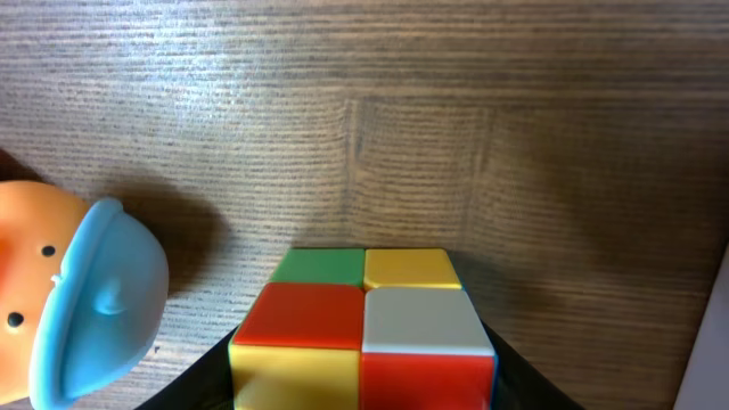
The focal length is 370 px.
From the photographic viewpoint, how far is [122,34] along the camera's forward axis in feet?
0.343

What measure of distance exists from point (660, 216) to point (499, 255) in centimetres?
4.7

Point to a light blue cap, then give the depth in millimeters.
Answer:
(92, 302), 83 millimeters

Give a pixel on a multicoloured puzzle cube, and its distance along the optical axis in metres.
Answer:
(365,319), 0.076 metres

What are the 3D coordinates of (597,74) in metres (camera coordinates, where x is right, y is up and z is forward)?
(0.062, 0.036, 0.099)

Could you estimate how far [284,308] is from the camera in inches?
3.10

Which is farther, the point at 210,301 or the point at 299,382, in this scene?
the point at 210,301

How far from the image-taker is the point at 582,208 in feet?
0.356

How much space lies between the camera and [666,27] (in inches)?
3.73

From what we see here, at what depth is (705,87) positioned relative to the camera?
3.85 inches

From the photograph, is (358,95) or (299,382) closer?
(299,382)

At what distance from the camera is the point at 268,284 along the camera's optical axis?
0.089m

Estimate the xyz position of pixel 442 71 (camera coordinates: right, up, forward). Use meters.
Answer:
(0.021, 0.037, 0.101)

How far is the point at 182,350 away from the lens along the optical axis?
5.21 inches

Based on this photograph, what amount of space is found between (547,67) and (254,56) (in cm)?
8.1

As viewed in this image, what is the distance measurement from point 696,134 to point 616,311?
57 millimetres

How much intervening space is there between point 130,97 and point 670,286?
0.572ft

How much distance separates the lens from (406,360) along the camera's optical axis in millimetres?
67

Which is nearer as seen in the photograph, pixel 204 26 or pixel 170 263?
pixel 204 26
